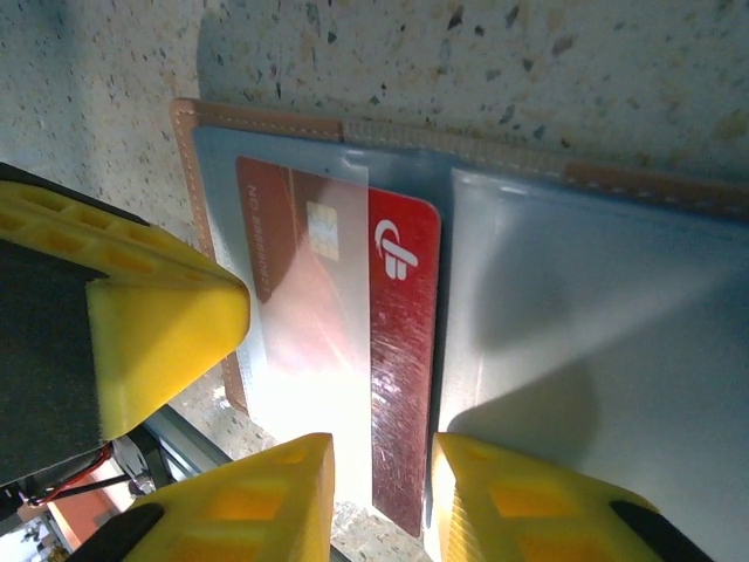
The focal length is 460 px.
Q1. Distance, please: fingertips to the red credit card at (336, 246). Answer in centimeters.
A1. About 4 centimeters straight-line.

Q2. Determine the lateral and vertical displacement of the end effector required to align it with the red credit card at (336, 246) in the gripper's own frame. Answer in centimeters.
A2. You'd move 1 centimeter left and 4 centimeters up.

